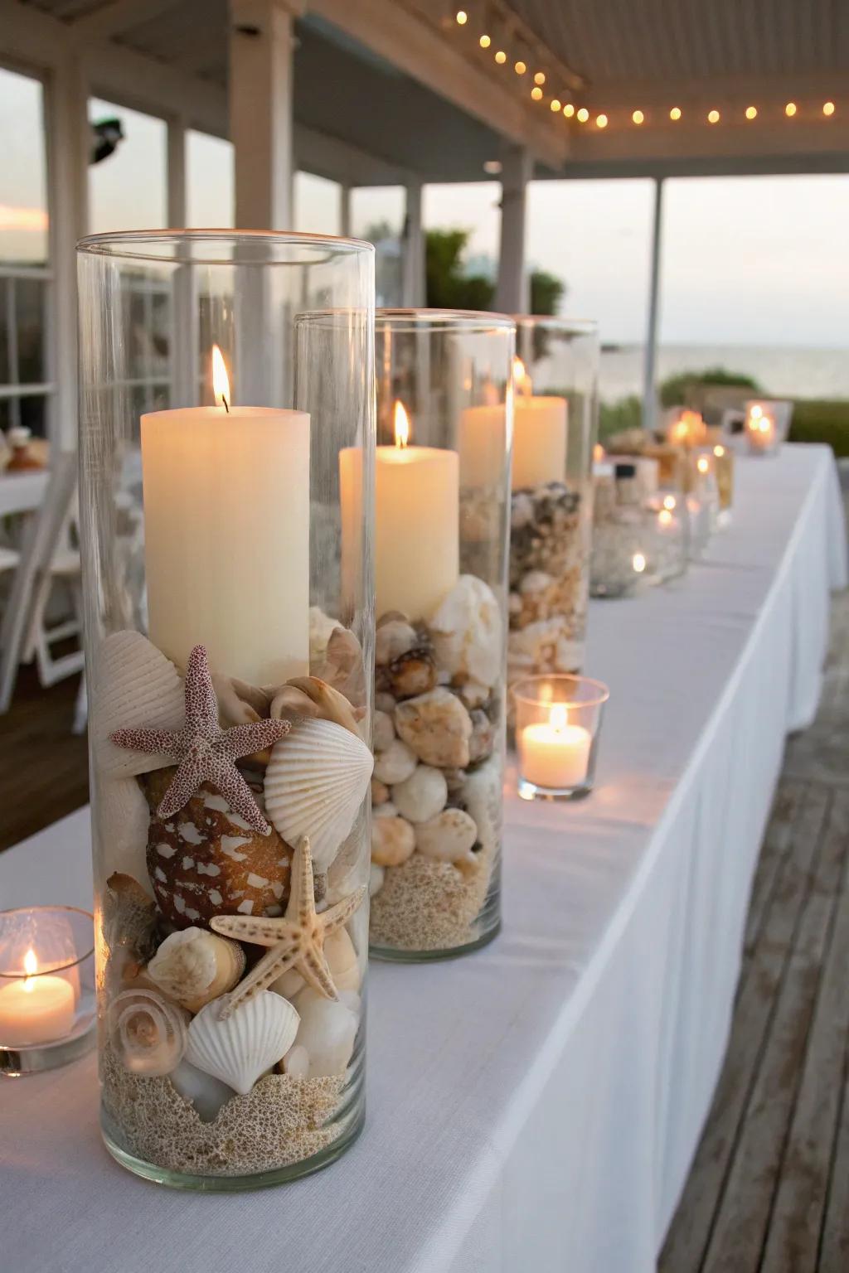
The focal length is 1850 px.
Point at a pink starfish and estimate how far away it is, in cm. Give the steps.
Position in the image: (206, 747)
Edge pixels: (188, 655), (261, 834)
Span in the image = sqrt((261 - 188)^2 + (834 - 655)^2) = 193 px
True span: about 9.6 cm
Depth = focal length * true span / span in the image = 1850 * 9.6 / 193 = 92.0 cm
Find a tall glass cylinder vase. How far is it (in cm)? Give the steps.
Position in the image: (230, 696)
Edge pixels: (223, 239), (230, 1185)
Span in the image = sqrt((230 - 223)^2 + (1185 - 239)^2) = 946 px
True span: about 49.3 cm
Depth = focal length * true span / span in the image = 1850 * 49.3 / 946 = 96.4 cm
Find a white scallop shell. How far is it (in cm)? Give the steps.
Position in the image: (317, 786)
Edge pixels: (316, 871), (323, 721)
Span in the image = sqrt((323 - 316)^2 + (871 - 721)^2) = 150 px
True span: about 7.7 cm
Depth = focal length * true span / span in the image = 1850 * 7.7 / 150 = 95.0 cm
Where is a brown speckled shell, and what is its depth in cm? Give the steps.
Position in the image: (213, 859)
Edge pixels: (145, 793), (283, 911)
Span in the image = sqrt((283 - 145)^2 + (911 - 793)^2) = 182 px
True span: about 9.1 cm
Depth = focal length * true span / span in the image = 1850 * 9.1 / 182 = 92.5 cm
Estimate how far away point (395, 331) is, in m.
1.245
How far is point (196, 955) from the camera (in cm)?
92.7
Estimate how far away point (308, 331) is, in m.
1.009
